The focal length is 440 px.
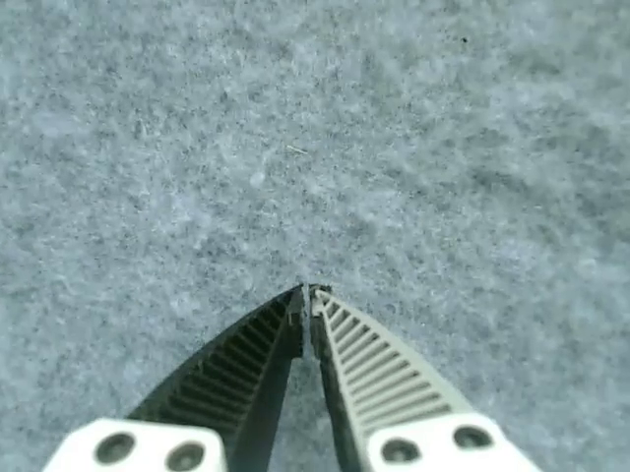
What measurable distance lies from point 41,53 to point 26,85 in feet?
0.037

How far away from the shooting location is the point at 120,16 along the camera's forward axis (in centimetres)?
13.8

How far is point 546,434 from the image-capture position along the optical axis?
0.117 metres

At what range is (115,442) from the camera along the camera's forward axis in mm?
75

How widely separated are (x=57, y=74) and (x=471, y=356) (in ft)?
0.491

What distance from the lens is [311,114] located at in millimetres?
130

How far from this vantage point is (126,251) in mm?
134

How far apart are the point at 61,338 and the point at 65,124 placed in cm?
6.5

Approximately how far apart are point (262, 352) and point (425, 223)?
5.7 cm

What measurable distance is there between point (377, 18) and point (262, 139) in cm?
4.8

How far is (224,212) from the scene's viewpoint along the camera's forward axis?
0.131 m

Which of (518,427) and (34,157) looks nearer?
(518,427)

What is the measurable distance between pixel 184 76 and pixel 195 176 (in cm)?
3.1

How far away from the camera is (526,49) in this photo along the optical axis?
124 mm

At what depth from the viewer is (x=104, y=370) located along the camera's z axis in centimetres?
12.9

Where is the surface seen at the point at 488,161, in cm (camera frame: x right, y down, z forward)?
(4.8, -2.0, 12.4)

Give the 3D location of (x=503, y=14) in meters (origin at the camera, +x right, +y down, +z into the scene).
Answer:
(0.052, -0.062, 0.125)

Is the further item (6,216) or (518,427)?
(6,216)

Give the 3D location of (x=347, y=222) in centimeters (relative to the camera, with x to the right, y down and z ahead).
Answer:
(0.9, -0.4, 12.6)

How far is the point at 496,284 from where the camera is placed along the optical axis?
122 millimetres
